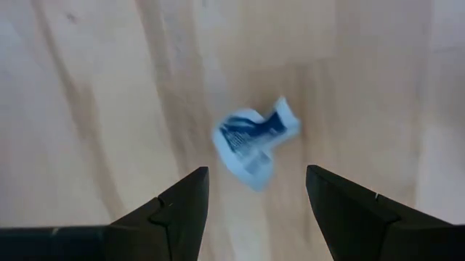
Fingertips: closer than 0.05 m to the small white packet? Answer yes or no. -> Yes
